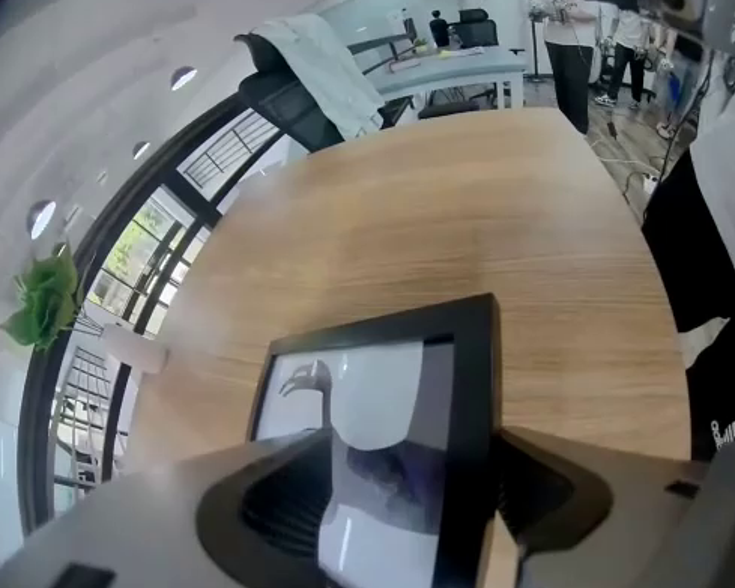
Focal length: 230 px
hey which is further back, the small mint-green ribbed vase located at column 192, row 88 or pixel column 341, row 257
can't see any small mint-green ribbed vase
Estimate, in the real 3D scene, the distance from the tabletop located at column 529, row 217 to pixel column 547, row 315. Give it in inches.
roughly 4.2 inches
